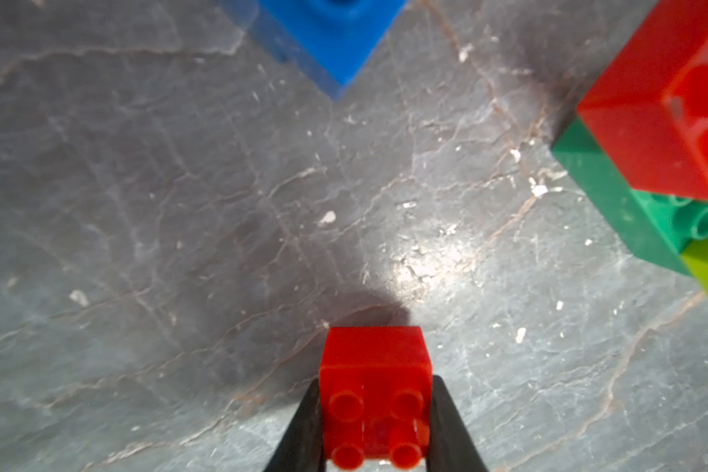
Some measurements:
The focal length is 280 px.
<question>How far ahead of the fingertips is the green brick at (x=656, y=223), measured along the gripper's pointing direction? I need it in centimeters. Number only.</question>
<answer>1.5</answer>
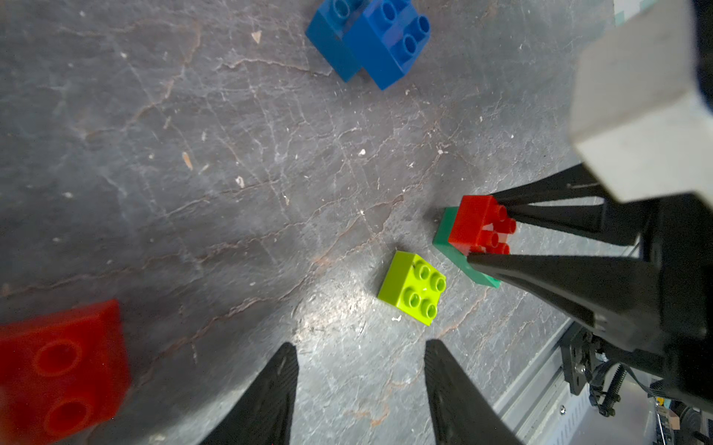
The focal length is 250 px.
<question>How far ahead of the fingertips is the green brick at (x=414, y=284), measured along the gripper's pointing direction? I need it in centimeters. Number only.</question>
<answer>5.2</answer>
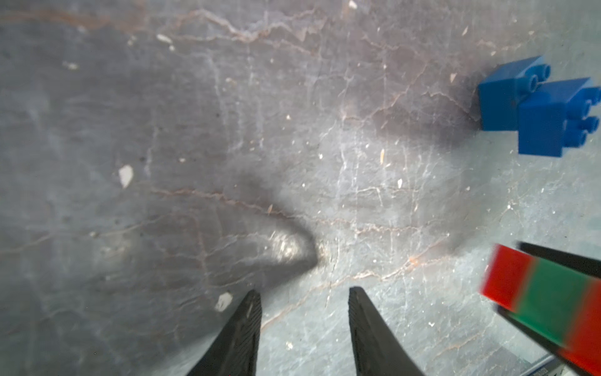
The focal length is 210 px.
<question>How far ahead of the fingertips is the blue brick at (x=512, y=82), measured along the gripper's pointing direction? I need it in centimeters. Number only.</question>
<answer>7.1</answer>
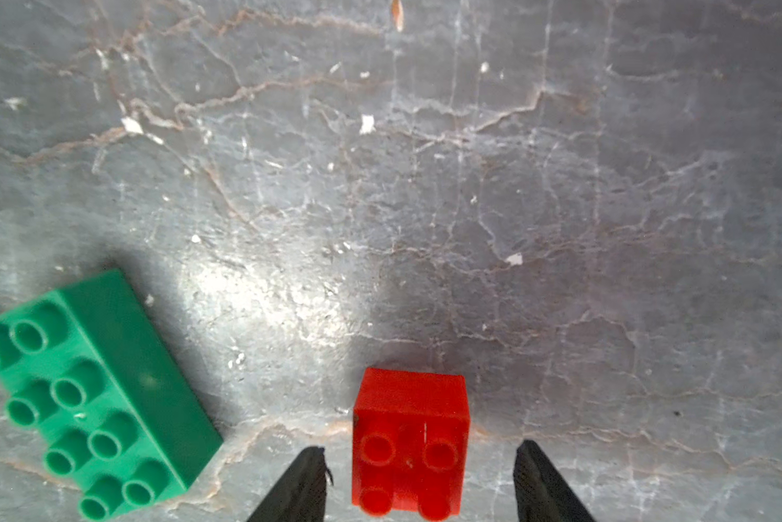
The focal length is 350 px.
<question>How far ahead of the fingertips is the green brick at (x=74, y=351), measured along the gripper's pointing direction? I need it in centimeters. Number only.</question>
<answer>1.2</answer>
